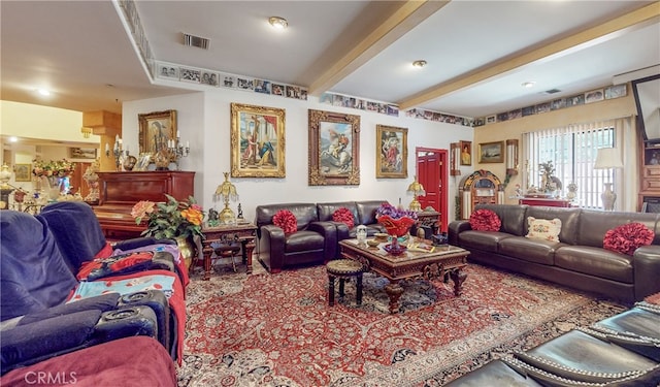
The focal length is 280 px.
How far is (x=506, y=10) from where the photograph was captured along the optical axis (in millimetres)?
2756

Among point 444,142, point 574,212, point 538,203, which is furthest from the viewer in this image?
point 444,142

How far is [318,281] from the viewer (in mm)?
3420

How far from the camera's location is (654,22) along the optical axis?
267cm

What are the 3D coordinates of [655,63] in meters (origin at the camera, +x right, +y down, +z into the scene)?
(4.62, -1.85, 3.94)

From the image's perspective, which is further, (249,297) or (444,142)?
(444,142)

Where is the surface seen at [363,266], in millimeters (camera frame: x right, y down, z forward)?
(338, 738, 2795)

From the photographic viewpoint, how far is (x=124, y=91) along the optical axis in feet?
13.5

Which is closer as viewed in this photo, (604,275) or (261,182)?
(604,275)

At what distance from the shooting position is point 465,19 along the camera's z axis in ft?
9.46

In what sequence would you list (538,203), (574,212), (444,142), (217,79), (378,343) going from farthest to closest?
(444,142)
(538,203)
(217,79)
(574,212)
(378,343)

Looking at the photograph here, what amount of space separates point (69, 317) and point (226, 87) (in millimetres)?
3895

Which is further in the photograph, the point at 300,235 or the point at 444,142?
the point at 444,142

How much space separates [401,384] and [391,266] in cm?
99

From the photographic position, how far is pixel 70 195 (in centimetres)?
452

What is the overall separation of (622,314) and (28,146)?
12.6m

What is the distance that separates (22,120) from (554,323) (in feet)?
32.8

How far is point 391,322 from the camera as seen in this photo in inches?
94.0

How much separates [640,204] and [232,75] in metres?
6.94

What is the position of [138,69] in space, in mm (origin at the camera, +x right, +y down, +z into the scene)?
(-2331, -1508, 3377)

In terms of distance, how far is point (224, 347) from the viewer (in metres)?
2.06

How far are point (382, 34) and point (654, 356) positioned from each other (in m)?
3.04

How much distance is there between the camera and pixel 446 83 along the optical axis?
4.77 m
